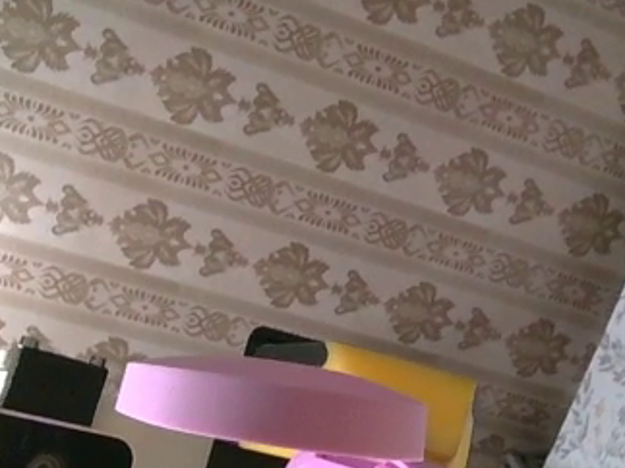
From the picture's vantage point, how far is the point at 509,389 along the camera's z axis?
78.5cm

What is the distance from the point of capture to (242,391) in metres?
0.09

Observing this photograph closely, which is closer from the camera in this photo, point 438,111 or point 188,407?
point 188,407

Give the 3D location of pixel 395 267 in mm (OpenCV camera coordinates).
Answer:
(83, 34, 745)

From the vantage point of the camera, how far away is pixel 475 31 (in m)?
0.69

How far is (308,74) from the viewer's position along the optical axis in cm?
69.5

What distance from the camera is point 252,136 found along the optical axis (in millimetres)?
707

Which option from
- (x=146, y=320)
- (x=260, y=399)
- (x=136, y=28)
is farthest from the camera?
(x=146, y=320)

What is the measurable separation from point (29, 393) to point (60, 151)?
54.0 cm

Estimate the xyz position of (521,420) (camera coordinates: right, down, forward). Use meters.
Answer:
(0.228, 0.204, 0.795)

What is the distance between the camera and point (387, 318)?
75.8 centimetres

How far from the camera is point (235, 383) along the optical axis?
0.309 ft

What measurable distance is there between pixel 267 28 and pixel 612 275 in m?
0.42

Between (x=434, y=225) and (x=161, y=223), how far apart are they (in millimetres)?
257

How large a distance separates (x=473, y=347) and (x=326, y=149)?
0.26 meters

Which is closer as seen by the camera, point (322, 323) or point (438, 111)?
point (438, 111)

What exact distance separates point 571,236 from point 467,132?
0.511 feet

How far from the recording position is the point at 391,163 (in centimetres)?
72.0

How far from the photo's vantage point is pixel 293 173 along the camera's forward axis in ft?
2.35

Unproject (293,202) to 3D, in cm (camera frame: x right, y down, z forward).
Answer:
(-1.6, -2.9, 72.4)

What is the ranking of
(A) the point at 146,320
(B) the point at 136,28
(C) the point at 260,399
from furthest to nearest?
(A) the point at 146,320 → (B) the point at 136,28 → (C) the point at 260,399

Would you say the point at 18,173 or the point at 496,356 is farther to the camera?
the point at 496,356

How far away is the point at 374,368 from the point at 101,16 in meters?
0.60
